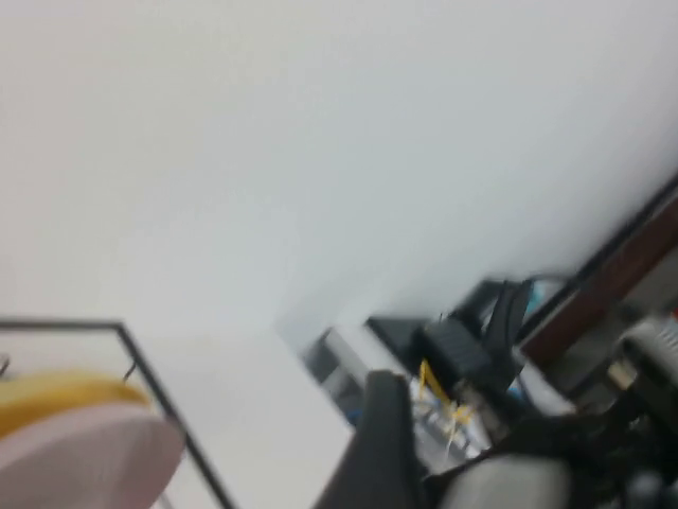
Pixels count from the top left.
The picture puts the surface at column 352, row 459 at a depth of 81 mm.
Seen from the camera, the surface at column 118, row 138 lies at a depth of 550 mm.
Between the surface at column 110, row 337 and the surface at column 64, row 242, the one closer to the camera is the surface at column 64, row 242.
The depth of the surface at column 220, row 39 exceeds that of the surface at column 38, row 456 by 203 mm.
